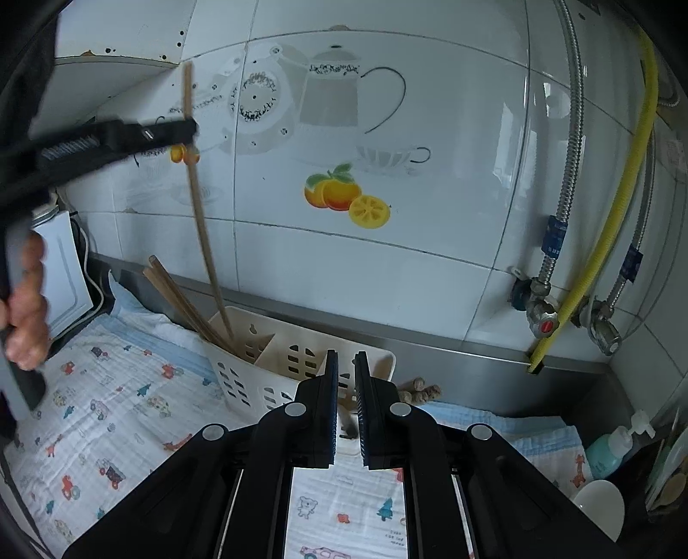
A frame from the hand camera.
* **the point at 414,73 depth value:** 195 millimetres.
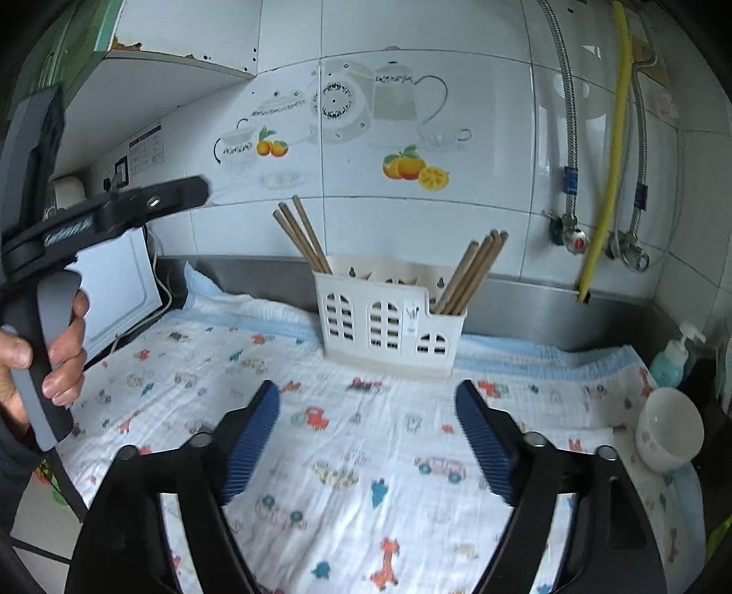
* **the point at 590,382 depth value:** 329 millimetres.
